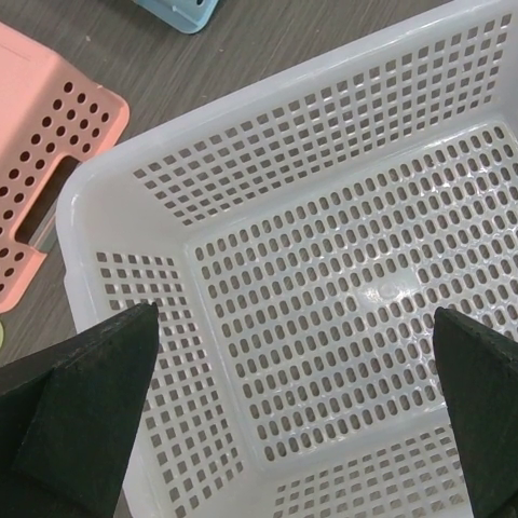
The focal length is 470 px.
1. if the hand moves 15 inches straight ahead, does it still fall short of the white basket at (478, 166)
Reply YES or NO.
NO
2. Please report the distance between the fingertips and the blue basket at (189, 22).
13.1 inches
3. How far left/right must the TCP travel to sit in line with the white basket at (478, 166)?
right: 5.3 inches
